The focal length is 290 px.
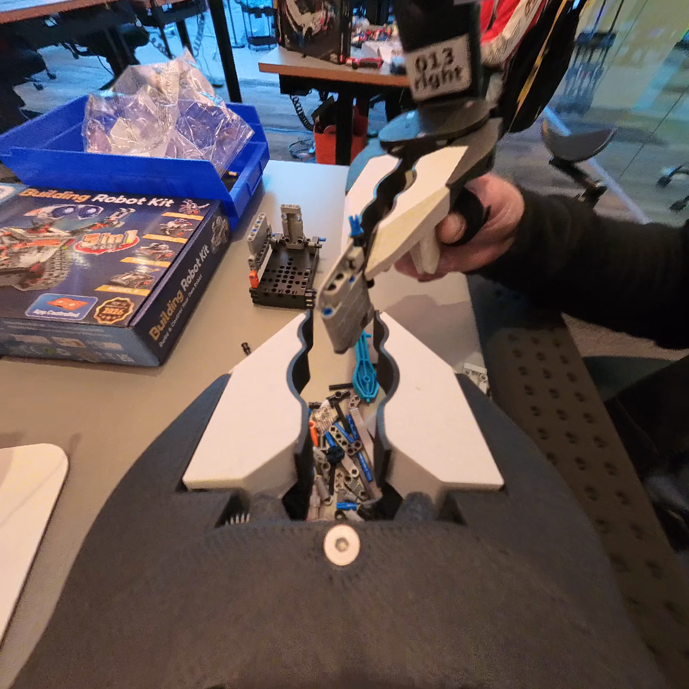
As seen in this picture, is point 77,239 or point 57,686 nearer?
point 57,686

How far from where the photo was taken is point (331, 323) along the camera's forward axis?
0.427 feet

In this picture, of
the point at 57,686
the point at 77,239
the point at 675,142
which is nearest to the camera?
the point at 57,686

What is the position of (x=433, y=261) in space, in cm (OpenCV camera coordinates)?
(5.8, -5.5, 19.0)

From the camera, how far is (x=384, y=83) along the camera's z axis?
1.22 m

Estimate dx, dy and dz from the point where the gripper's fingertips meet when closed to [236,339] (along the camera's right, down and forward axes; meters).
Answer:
(-0.120, 0.010, 0.168)

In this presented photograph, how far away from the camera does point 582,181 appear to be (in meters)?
0.45

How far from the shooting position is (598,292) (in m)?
0.29

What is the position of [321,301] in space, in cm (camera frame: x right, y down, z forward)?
(-1.0, -1.9, 13.0)

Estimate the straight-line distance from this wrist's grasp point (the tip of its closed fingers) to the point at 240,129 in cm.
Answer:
45.8

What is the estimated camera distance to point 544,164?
232.6cm

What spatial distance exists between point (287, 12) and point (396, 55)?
0.52 m

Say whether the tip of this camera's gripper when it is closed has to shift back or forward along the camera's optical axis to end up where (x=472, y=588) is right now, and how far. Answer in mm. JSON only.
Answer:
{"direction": "back", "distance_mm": 107}

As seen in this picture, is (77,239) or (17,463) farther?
(77,239)

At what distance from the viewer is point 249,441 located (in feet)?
0.23

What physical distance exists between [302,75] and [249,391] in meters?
1.65

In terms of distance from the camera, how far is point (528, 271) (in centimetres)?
27.2

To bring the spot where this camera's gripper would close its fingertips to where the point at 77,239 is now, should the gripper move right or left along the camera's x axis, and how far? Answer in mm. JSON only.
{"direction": "left", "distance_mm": 291}

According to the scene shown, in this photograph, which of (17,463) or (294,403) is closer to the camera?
(294,403)

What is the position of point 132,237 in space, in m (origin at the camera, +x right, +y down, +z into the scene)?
(-0.234, -0.118, 0.320)

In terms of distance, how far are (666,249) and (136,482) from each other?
423mm

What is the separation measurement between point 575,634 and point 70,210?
0.52m

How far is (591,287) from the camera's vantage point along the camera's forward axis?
11.19 inches

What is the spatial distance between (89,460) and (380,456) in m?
0.28

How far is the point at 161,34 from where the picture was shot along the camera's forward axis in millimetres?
2121

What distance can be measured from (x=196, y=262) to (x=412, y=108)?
165.6cm

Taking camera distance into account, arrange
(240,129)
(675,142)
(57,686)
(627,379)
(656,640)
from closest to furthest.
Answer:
(57,686)
(656,640)
(627,379)
(240,129)
(675,142)
